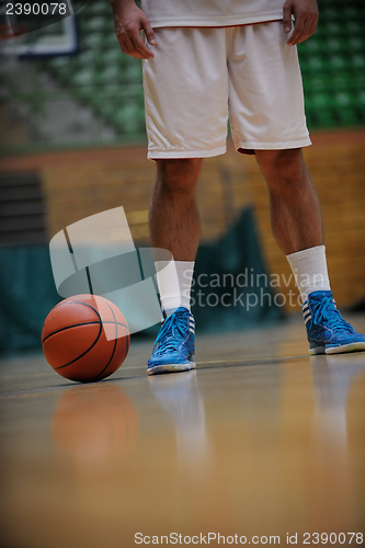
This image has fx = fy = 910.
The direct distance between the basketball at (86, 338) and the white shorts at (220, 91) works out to 0.80 meters.
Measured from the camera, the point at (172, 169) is 2.66 meters away.
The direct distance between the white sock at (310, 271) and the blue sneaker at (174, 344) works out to 0.48 meters.
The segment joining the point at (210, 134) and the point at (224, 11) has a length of 0.34 meters.
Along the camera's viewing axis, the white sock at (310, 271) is 2.69 meters out.
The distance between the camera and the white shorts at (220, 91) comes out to 2.60 meters.
